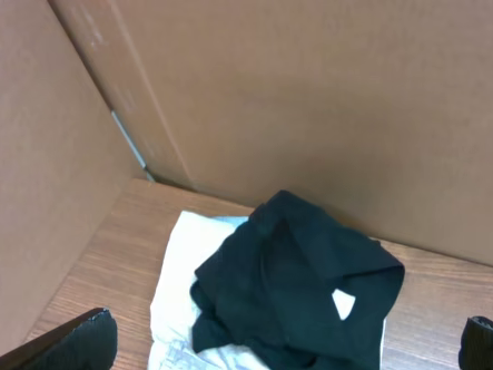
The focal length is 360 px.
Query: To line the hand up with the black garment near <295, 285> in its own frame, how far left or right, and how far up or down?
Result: right by 0.6 cm, down by 17.2 cm
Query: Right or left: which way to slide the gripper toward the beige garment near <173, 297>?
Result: left
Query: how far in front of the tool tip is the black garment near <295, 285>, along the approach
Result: 22.9 cm
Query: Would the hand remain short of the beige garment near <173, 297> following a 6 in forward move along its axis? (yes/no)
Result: yes
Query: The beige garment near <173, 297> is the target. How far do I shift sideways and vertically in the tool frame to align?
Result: left by 14.0 cm, down by 21.9 cm
